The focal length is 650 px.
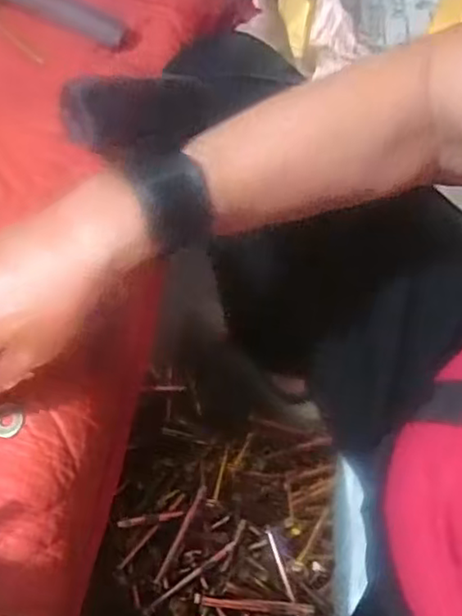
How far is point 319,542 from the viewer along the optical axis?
67.9cm

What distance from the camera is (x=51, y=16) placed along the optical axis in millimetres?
594

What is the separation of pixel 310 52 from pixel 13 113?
32.61 inches

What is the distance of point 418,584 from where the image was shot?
0.342 m

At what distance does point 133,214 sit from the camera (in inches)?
12.41

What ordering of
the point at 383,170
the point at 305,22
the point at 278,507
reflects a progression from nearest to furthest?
the point at 383,170, the point at 278,507, the point at 305,22

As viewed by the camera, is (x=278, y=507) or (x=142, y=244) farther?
(x=278, y=507)

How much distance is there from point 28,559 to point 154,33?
0.469 meters

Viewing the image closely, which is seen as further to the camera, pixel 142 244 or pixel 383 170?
pixel 383 170

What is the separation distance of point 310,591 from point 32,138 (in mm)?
479

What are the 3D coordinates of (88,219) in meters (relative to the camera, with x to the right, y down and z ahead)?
(-0.069, -0.042, 0.316)

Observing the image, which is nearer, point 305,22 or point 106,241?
point 106,241

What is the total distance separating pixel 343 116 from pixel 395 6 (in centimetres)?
115.9

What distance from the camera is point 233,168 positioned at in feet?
1.089

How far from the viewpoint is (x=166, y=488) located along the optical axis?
0.641m

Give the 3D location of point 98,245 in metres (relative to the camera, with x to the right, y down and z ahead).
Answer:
(-0.064, -0.030, 0.315)

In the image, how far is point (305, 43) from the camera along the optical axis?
1.240 m

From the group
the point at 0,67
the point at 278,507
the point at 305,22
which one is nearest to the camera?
the point at 0,67

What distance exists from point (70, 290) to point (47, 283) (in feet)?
0.036

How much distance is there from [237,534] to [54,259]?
0.390 meters

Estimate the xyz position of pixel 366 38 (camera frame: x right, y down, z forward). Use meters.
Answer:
(0.246, -0.490, 1.281)

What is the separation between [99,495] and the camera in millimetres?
395

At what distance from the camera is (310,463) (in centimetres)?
77.9
